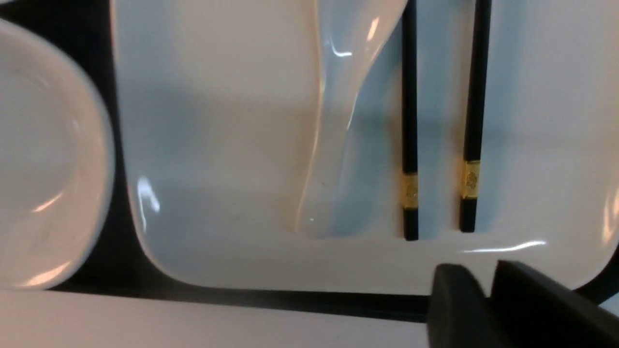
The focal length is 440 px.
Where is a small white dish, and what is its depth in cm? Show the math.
Pixel: (56, 145)
Opposite edges: (57, 49), (57, 284)
Size in the image = 284 - 49 = 235 px
Actual size ≈ 11.6 cm
Depth = focal length × actual size / size in the image = 440 × 11.6 / 235 = 21.7 cm
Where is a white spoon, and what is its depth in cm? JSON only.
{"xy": [355, 22], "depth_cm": 19.2}
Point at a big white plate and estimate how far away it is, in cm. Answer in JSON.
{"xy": [218, 57], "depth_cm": 20.2}
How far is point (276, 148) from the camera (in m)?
0.215
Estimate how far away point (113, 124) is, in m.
0.210
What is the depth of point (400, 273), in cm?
23.3
